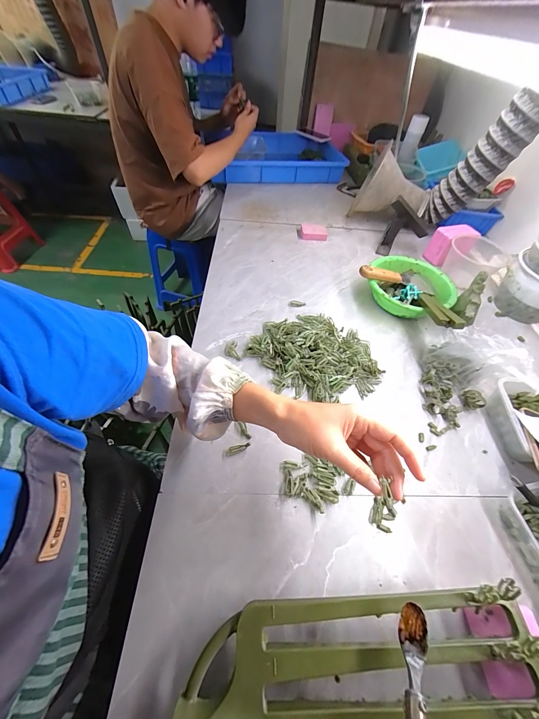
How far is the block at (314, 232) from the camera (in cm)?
82.9
